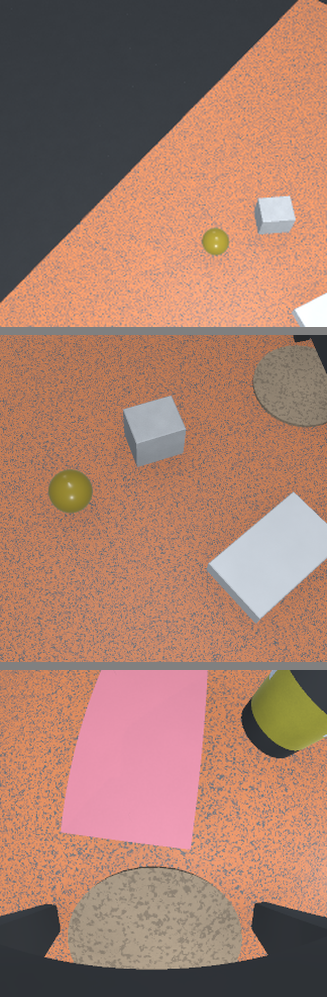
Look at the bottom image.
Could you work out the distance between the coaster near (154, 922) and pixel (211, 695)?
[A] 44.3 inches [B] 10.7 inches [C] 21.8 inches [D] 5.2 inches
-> [D]
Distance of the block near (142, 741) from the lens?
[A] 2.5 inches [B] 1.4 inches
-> [A]
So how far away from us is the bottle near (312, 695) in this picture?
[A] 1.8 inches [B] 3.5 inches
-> [A]
